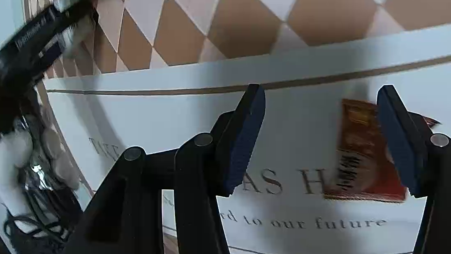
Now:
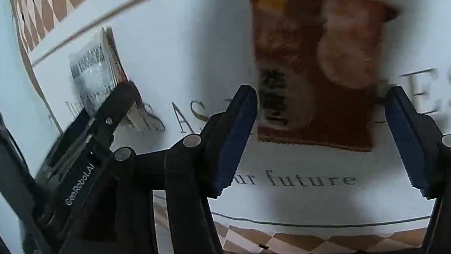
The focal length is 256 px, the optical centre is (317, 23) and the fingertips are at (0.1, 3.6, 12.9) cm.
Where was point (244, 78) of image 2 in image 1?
[326, 160]
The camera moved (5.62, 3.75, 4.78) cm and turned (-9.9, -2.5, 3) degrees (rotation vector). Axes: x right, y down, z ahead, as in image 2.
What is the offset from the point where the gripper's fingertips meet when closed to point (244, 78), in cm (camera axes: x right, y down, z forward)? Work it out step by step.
In image 1: (326, 160)
Lens distortion: noticeable, but triangulation still works here
With the camera's turn undone = (326, 160) rotated by (9.9, 2.5, -3) degrees = (342, 107)
Shift in x = 342 - 244 = 98 px
Pixels from centre = 342 - 317 = 25 px
Depth = (focal length * move right - pixels from centre * move ahead) / shift = (256 * 5.62 - 25 * 4.78) / 98 = (1438.72 - 119.5) / 98 = 1319.22 / 98 = 13.5 cm
Right of the camera ≈ -4.0 cm
Down from the camera ≈ 3.0 cm
From the fingertips = (right, down, depth) - fingertips = (-4.0, 3.0, 13.5) - (0.1, 3.6, 12.9) = (-4.1, -0.6, 0.6) cm
Between the fingers? maybe
